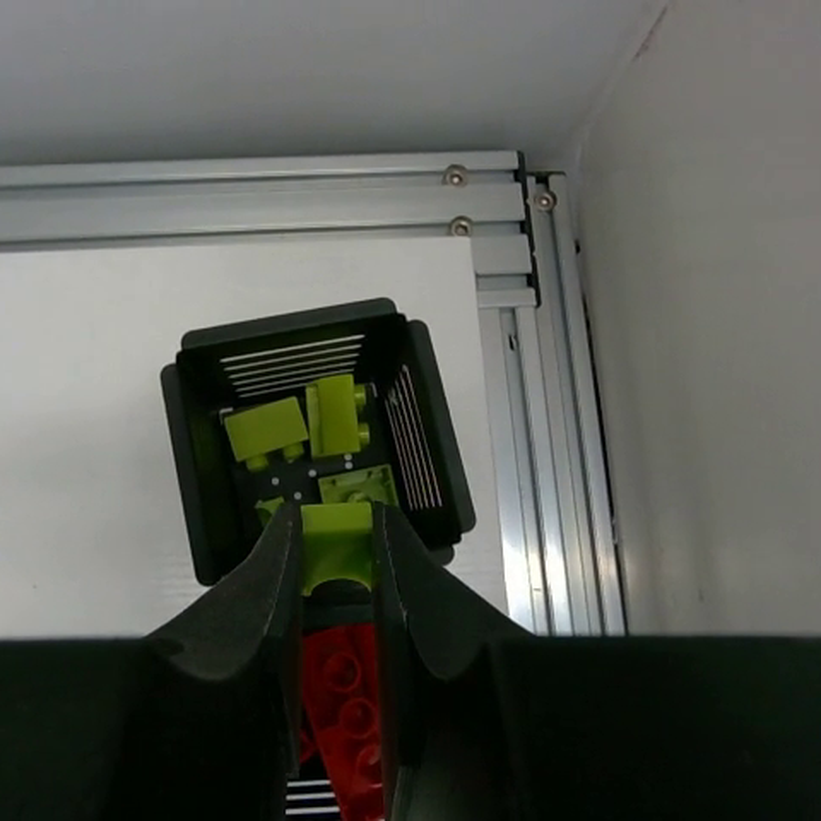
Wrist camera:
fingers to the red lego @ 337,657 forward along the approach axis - 0.8 cm
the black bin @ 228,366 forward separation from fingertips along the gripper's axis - 8.4 cm
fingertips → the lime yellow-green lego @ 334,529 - 1.9 cm
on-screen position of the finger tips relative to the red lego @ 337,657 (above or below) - above
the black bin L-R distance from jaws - left: 3.9 cm
